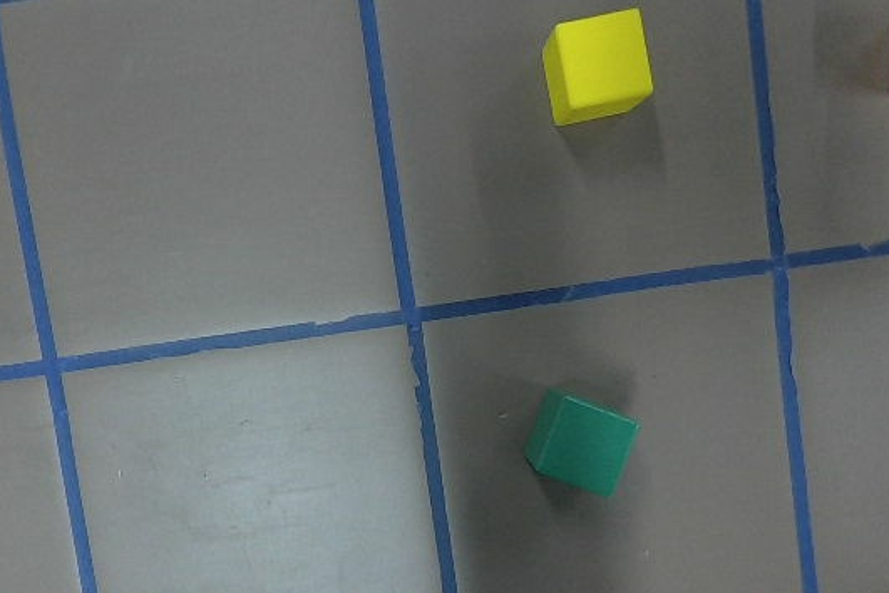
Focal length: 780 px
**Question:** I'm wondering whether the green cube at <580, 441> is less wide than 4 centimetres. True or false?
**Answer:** false

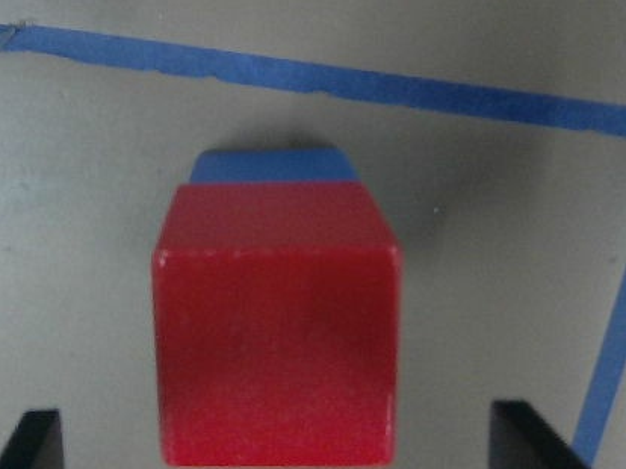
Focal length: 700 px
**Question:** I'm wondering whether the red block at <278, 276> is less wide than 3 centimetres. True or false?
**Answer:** false

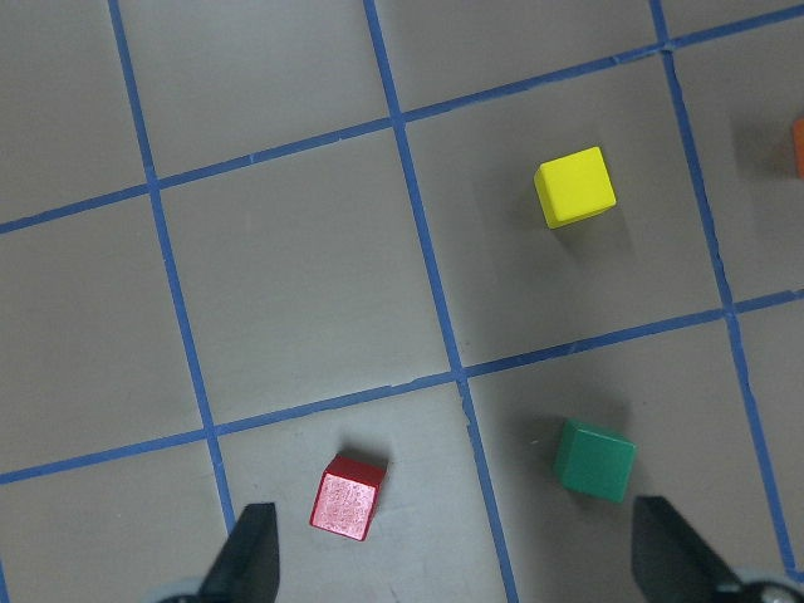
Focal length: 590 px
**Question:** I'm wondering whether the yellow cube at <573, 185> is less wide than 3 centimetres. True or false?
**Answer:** false

